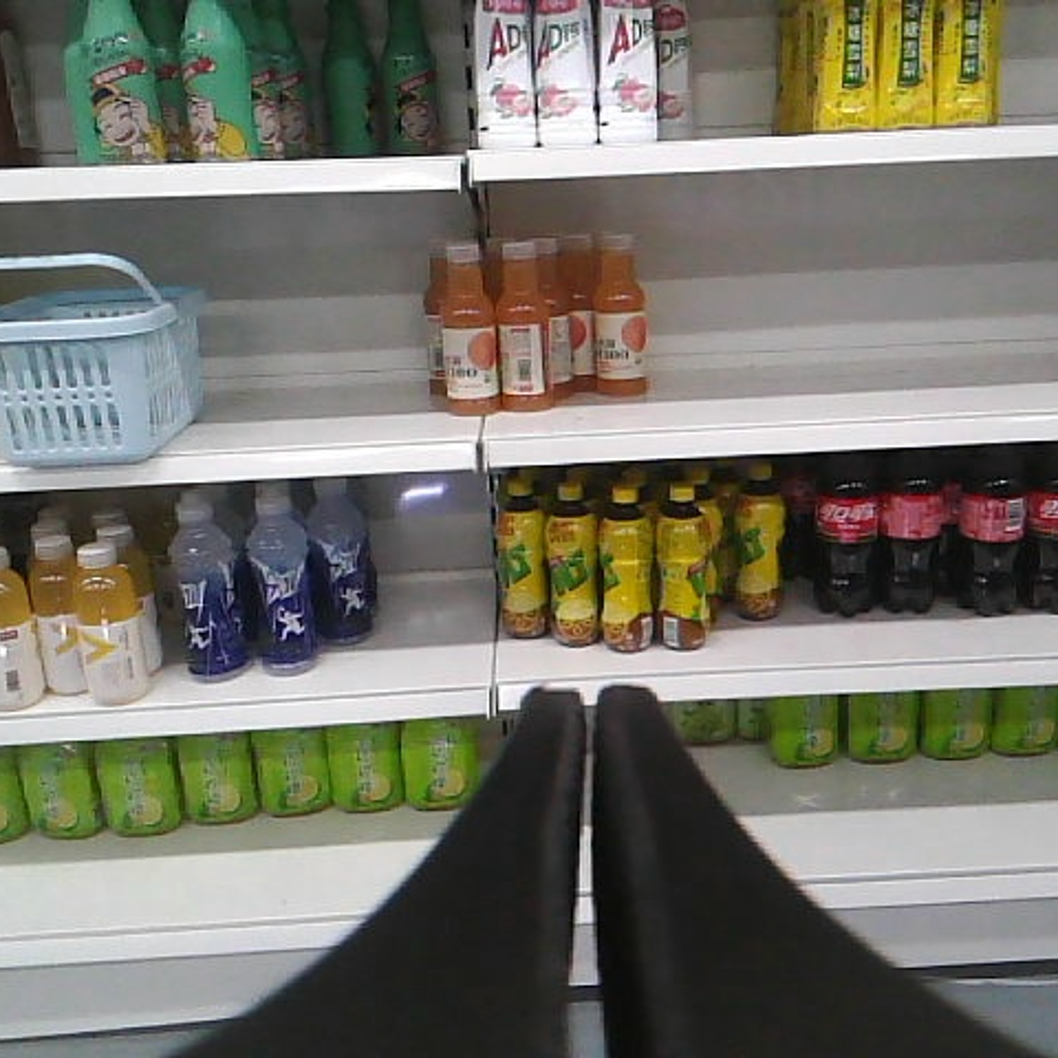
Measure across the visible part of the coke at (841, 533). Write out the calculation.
True span ≈ 6.3 cm
Edge pixels: (815, 533), (875, 535)
Apparent span = √((875 - 815)² + (535 - 533)²) = 60 px
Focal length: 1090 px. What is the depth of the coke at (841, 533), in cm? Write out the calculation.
Distance from the camera = focal length · true span / apparent span = 1090 · 6.3 / 60 = 114.5 cm
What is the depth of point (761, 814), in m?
1.237
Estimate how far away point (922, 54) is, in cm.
100.8
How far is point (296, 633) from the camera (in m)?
1.317
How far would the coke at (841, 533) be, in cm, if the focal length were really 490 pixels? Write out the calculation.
Distance from the camera = focal length · true span / apparent span = 490 · 6.3 / 60 = 51.5 cm
